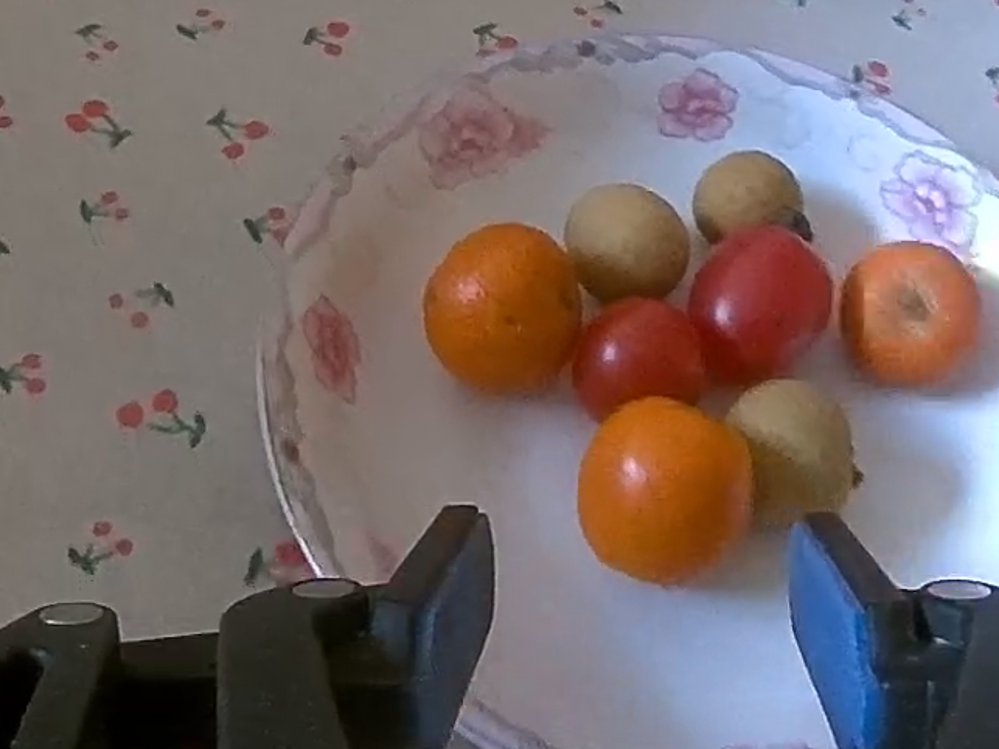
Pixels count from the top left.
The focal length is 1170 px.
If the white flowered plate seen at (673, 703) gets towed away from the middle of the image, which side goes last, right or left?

left

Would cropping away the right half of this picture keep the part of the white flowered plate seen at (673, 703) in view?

no

